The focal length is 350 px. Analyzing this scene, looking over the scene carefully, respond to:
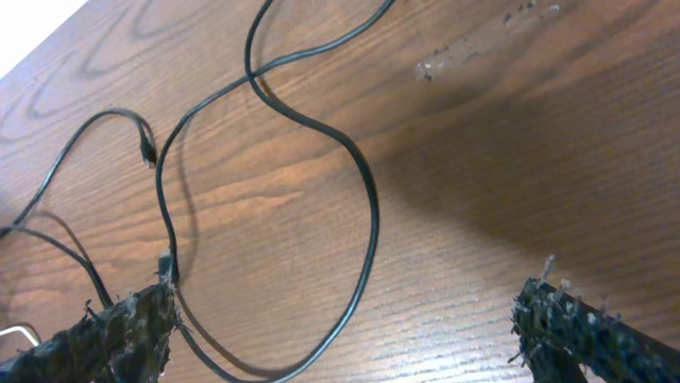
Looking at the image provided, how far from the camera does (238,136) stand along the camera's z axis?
27.1cm

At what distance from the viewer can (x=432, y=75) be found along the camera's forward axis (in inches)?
8.27

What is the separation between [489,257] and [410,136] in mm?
82

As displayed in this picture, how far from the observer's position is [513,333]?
168 millimetres

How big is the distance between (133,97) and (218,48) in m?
0.114

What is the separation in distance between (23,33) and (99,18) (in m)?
0.138

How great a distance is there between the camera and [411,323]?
0.190 metres

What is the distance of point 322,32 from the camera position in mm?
253

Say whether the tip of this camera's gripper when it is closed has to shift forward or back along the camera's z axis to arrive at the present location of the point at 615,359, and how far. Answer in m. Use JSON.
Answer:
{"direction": "back", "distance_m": 0.032}

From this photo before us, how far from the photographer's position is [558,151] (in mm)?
174

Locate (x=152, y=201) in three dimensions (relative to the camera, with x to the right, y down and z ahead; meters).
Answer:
(-0.163, 0.010, 0.303)

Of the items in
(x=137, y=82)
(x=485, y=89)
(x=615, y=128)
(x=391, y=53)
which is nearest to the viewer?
(x=615, y=128)

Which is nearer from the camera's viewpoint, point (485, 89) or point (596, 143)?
point (596, 143)

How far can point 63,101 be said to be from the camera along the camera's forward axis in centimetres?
40.5

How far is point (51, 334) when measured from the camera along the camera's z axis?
333 mm

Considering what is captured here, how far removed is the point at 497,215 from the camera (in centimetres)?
18.1

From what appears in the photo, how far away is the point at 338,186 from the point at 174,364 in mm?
186

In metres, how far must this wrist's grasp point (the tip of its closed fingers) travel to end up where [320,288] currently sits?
0.126

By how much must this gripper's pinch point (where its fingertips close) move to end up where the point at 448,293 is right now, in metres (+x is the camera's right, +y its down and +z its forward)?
(0.060, 0.020, 0.090)

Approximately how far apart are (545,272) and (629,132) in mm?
77

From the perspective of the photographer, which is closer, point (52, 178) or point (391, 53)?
point (391, 53)

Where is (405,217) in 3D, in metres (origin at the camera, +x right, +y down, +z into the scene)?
(0.040, 0.016, 0.202)

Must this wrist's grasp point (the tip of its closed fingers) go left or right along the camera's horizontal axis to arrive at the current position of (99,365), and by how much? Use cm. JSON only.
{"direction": "left", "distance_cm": 4.6}

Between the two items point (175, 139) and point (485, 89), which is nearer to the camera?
point (485, 89)

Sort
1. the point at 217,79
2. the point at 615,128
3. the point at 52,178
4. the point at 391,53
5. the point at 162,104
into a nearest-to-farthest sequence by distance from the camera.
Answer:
the point at 615,128 < the point at 391,53 < the point at 217,79 < the point at 162,104 < the point at 52,178

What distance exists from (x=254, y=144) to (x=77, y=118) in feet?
0.864

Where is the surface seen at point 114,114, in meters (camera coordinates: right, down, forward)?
(-0.229, -0.078, 0.352)
